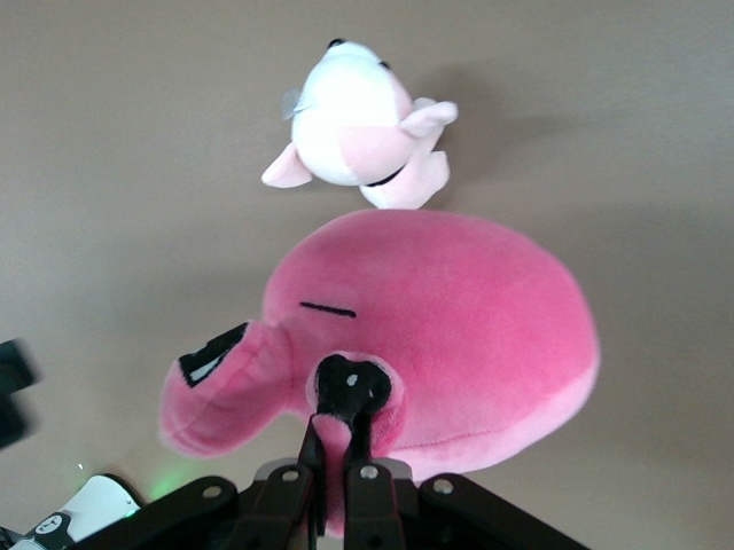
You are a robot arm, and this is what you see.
Say which is more distant from the camera: the spot at pixel 613,303 or the pink toy at 459,321.
The spot at pixel 613,303.

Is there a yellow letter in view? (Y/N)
N.

What depth does the camera see the spot at pixel 592,188 at in cm?
About 43.6 centimeters.

Which is farther away in this picture, the spot at pixel 311,214 or the spot at pixel 564,141?
The spot at pixel 311,214.

